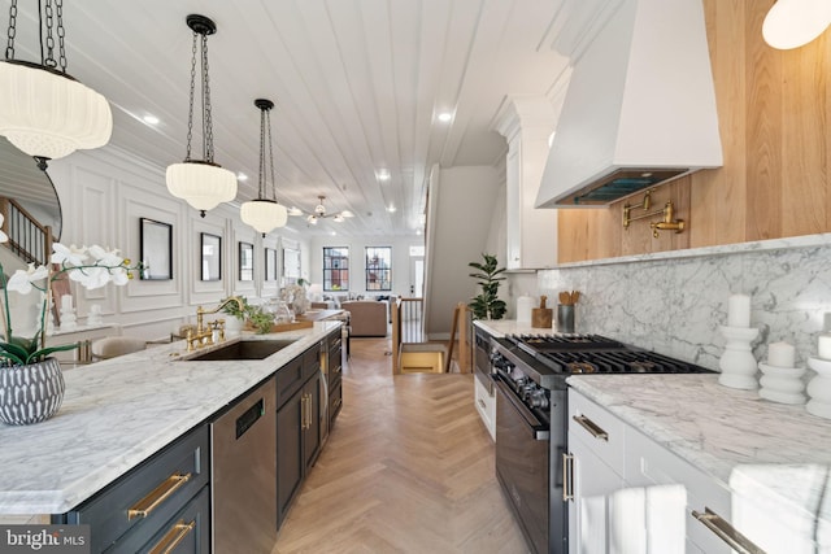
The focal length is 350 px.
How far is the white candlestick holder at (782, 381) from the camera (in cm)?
101.1
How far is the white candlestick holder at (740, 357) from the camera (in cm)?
115.5
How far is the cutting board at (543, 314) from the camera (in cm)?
277.7
